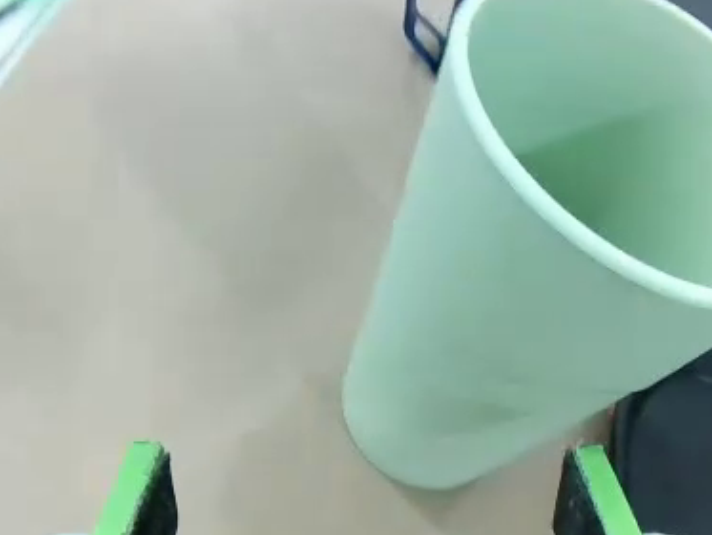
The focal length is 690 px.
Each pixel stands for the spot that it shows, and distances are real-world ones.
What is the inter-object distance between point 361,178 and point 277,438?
0.126 m

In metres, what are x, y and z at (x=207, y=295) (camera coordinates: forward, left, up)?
(0.263, 0.057, -0.011)

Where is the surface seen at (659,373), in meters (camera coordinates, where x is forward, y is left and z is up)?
(0.131, -0.062, -0.022)

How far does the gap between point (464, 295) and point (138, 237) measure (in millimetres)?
176

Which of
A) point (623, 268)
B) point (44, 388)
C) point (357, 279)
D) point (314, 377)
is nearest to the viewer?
point (623, 268)

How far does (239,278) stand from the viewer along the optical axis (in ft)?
0.884

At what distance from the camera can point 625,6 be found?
15.0 cm

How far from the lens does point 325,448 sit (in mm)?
241

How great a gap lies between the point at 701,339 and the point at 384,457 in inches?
5.39

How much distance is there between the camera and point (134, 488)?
0.117m

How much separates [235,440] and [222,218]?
9.4 centimetres

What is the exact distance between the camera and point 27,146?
0.919 ft

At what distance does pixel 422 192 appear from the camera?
137mm

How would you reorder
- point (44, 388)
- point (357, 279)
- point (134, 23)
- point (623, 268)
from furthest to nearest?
point (134, 23) > point (357, 279) > point (44, 388) > point (623, 268)

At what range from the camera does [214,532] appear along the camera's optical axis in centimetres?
21.7

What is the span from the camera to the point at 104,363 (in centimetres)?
23.9

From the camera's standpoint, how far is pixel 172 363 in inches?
9.66

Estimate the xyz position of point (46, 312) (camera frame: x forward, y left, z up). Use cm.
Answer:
(24.4, 11.7, -1.7)

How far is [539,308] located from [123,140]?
0.752ft

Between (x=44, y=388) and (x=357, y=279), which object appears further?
(x=357, y=279)

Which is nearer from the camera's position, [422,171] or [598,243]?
[598,243]

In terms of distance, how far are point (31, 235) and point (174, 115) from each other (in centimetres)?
8.7

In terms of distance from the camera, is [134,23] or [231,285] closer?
[231,285]
